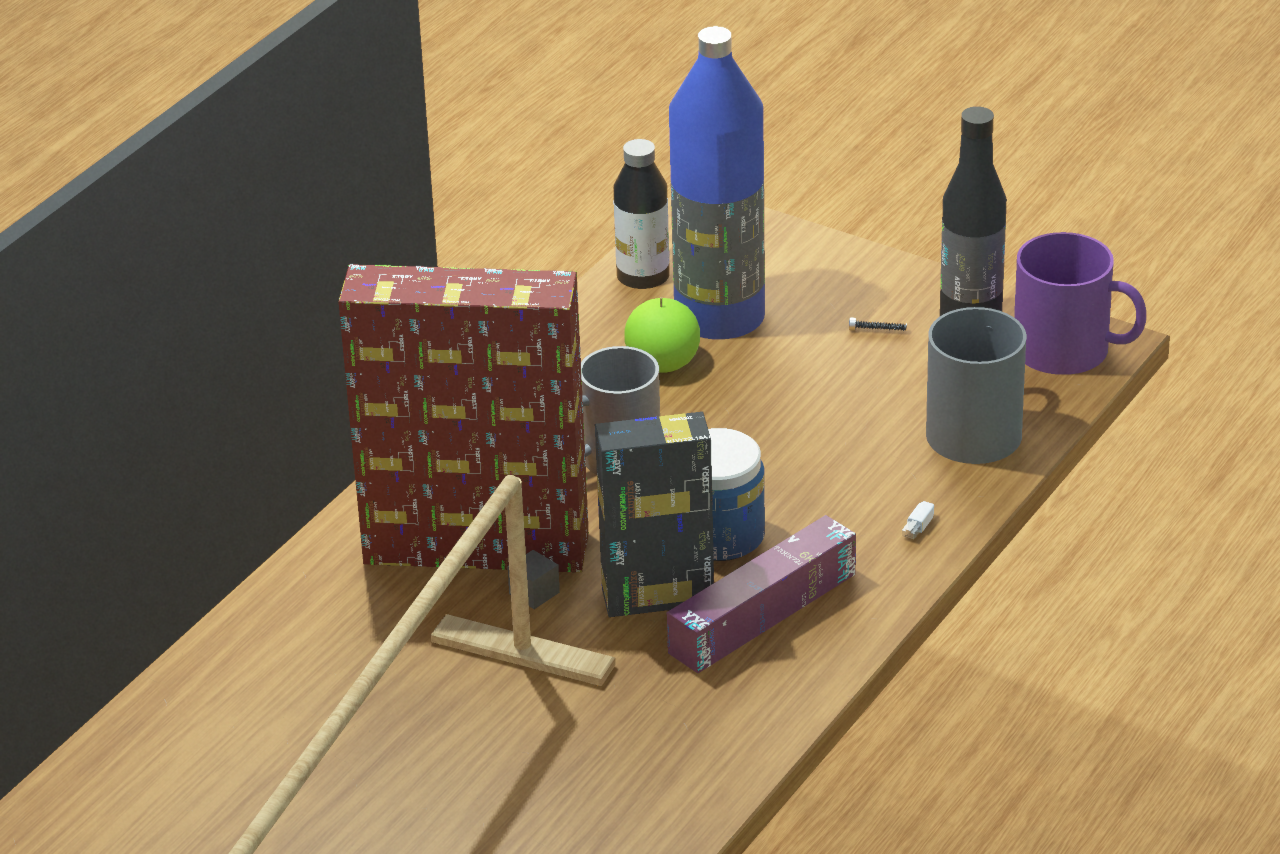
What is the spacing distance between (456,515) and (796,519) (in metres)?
0.311

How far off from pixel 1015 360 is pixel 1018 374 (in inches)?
0.78

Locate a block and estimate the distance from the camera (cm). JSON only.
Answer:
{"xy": [540, 579], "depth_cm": 312.6}

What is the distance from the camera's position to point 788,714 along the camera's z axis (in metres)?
3.018

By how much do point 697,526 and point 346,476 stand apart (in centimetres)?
93.3

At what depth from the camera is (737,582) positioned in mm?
3085

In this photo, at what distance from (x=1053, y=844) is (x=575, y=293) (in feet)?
4.111

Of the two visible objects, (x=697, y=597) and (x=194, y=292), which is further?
(x=194, y=292)

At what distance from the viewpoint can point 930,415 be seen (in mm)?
3290

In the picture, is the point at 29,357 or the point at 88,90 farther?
the point at 88,90

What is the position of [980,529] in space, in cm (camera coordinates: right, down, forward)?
(30.3, 9.1, 321.0)

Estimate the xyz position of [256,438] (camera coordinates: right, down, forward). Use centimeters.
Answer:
(-40.0, 1.2, 375.7)

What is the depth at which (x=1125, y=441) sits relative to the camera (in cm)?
462.2

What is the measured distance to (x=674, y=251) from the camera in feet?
11.256

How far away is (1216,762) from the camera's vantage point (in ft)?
13.554

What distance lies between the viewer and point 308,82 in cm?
363.7

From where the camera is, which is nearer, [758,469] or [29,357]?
[758,469]

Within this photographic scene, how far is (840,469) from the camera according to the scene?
3286 mm

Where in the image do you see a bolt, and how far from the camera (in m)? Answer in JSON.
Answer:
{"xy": [876, 325], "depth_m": 3.453}
